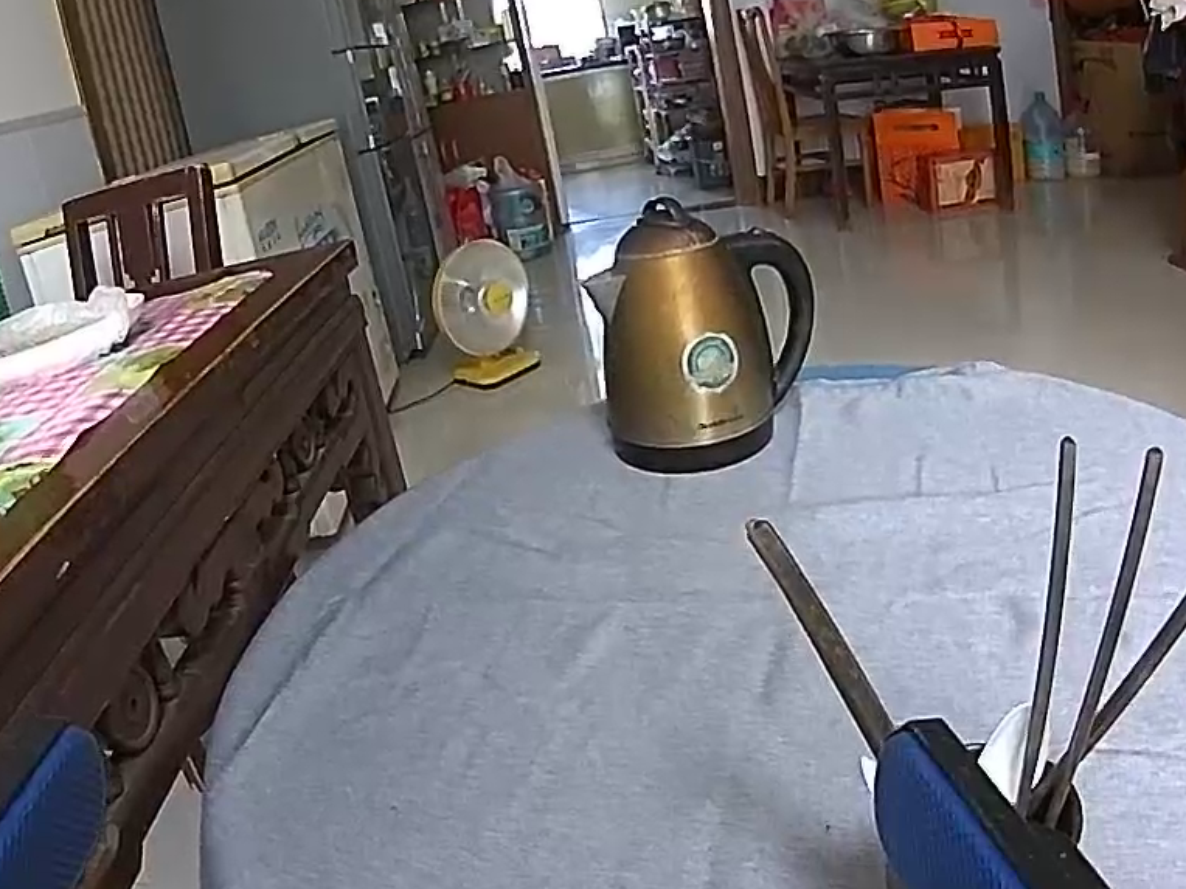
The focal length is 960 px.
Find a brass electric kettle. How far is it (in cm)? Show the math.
Pixel: (694, 383)
Opposite edges: (644, 467), (723, 237)
Apparent size = √((723 - 644)² + (467 - 237)²) = 243 px
Real size ≈ 22.1 cm
Distance = focal length × real size / apparent size = 960 × 22.1 / 243 = 87.3 cm
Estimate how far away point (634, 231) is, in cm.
82.9
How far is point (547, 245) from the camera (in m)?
4.517
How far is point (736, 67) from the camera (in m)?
4.455
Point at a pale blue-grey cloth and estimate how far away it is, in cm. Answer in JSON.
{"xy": [539, 812], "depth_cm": 51.0}
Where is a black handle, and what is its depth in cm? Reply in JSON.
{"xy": [762, 250], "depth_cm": 83.8}
